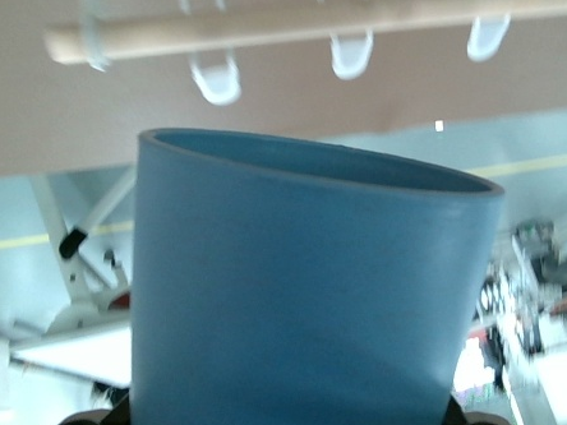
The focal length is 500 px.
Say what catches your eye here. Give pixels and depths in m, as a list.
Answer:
- cup [300,308]: 0.078 m

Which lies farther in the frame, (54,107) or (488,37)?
(54,107)

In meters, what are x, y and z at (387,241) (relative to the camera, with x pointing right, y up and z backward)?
(0.016, -0.004, -0.076)

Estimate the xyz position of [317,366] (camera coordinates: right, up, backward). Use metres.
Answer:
(0.006, -0.025, -0.082)

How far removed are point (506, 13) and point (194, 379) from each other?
0.644 feet

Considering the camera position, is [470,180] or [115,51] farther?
[115,51]

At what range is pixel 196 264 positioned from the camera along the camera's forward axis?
0.082 m

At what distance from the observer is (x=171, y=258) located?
0.086 meters

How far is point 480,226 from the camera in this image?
84mm

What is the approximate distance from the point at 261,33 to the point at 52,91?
1.104 ft

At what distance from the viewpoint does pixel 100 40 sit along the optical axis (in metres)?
0.183

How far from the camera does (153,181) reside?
3.41 inches

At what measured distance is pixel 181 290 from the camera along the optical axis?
0.086 metres

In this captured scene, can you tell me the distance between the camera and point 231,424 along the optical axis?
88mm

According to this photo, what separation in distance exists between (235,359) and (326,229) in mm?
28

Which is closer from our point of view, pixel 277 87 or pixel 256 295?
pixel 256 295

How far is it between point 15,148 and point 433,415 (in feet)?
1.771

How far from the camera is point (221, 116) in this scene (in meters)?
0.547
